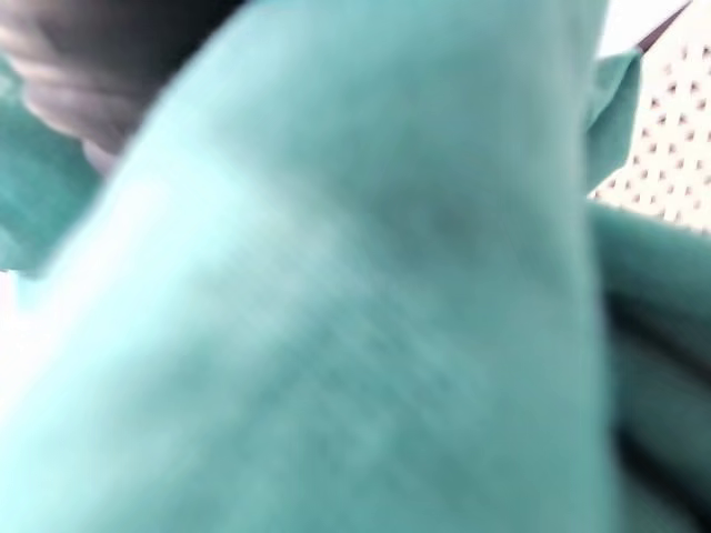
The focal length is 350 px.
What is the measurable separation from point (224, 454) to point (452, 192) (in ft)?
0.183

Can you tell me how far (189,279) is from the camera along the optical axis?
0.058 metres

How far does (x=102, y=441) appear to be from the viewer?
5.0cm

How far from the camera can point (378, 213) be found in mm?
60

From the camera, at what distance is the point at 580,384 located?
2.23 inches

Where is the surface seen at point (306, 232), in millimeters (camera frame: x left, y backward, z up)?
(6, -60, 9)

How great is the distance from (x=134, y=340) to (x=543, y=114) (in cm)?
8.1

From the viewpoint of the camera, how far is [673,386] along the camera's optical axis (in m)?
0.058

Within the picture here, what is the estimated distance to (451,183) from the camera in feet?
0.202

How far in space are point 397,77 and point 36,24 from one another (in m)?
0.077

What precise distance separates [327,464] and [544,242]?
5.2cm

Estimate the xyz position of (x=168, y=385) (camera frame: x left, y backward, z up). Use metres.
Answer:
(0.026, -0.054, -0.016)

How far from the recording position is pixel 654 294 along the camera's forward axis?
0.063m

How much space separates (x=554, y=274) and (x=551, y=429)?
2.6cm

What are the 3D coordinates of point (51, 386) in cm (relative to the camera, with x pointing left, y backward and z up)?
(4.5, -5.4, -1.6)

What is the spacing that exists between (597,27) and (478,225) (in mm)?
55

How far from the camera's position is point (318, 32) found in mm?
61

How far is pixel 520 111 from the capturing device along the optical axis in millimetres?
63
